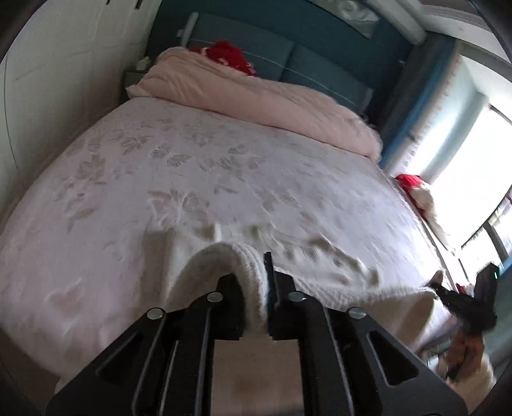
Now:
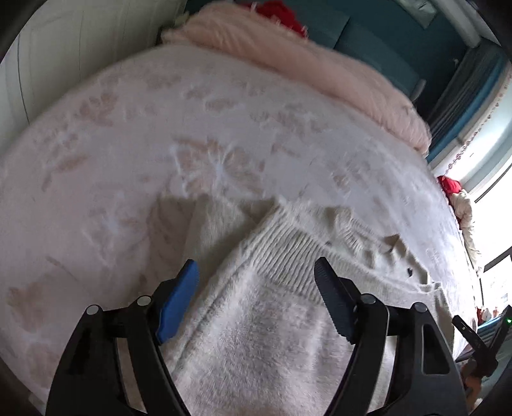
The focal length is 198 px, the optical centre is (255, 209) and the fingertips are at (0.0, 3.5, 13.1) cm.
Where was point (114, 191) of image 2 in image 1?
[117, 231]
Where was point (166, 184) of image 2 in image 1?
[149, 223]
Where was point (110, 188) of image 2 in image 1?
[114, 229]
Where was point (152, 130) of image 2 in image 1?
[133, 186]
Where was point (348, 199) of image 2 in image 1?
[275, 217]
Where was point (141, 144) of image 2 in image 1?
[129, 197]
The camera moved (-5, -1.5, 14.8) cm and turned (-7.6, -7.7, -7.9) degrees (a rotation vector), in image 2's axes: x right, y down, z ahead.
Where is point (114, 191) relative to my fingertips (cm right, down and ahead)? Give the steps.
In image 1: (117, 231)
Lens distortion: too large to triangulate
Depth ~ 17.5 cm
Right of the camera ~ -15.4 cm
Down from the camera ~ -1.9 cm
Offset = (right, down, depth) - fingertips = (-15.4, -1.9, 17.5) - (0.0, 3.5, 13.1) = (-15.4, -5.4, 4.4) cm
Between the fingers? no
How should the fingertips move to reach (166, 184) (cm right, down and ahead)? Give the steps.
In image 1: (149, 223)
Lens distortion: too large to triangulate
Depth ~ 20.6 cm
Right of the camera ~ -10.1 cm
Down from the camera ~ -2.7 cm
Offset = (right, down, depth) - fingertips = (-10.1, -2.7, 20.6) - (0.0, 3.5, 13.1) = (-10.1, -6.2, 7.5) cm
Between the fingers? no
